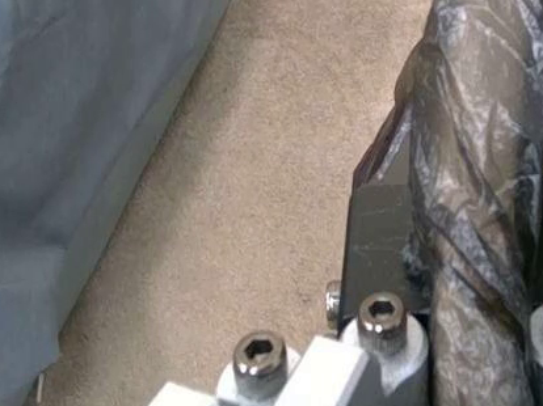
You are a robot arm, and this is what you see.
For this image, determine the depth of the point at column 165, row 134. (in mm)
866 mm.
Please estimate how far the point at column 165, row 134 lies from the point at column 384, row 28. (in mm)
318 mm.
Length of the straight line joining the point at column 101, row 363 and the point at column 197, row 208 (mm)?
164 mm.
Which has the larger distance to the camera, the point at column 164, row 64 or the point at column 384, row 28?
The point at column 384, row 28.
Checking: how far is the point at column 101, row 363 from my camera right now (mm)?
695 mm.
